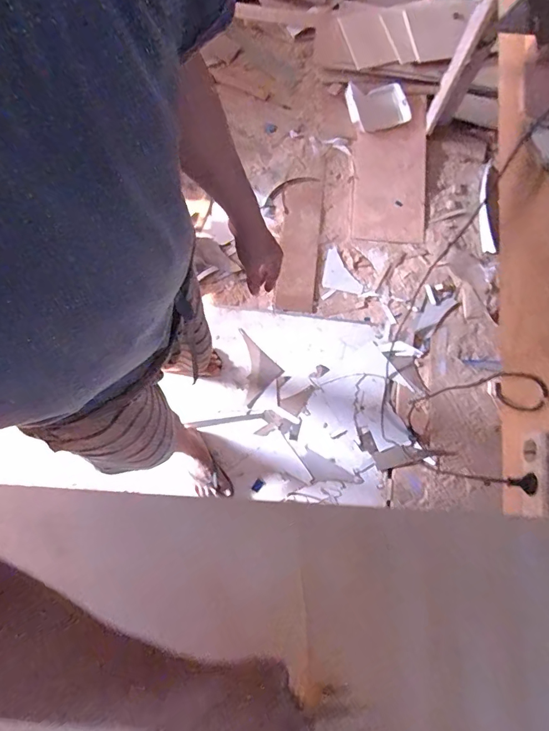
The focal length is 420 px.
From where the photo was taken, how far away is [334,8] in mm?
1599

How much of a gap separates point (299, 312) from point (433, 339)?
18.25 inches

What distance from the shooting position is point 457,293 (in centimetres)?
145.9

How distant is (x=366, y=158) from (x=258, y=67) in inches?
23.95

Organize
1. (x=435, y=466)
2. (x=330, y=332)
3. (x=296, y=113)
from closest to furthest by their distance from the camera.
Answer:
(x=435, y=466), (x=330, y=332), (x=296, y=113)

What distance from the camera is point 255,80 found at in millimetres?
1726

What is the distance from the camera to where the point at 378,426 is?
1.366 metres

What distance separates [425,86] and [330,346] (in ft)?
3.304

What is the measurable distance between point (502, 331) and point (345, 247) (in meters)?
0.607

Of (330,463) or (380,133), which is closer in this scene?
(330,463)

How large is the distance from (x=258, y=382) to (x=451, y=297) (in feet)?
2.387

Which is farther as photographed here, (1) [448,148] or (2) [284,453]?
(1) [448,148]

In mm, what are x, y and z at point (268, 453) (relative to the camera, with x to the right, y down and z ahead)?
(-18, 280, 1344)

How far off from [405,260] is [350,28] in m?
0.913

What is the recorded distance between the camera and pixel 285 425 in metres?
1.377

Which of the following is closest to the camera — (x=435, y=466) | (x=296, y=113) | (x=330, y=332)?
(x=435, y=466)

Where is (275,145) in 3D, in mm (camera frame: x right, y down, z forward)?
(5, -851, 1643)

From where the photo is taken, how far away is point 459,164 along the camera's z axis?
1.619 metres

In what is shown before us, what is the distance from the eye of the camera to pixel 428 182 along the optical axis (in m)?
1.618

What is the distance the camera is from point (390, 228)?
1553mm

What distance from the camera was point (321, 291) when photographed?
150.8 cm

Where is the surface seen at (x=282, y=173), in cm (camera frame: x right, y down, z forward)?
(3.1, -73.1, 161.7)

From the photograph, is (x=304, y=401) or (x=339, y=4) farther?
(x=339, y=4)
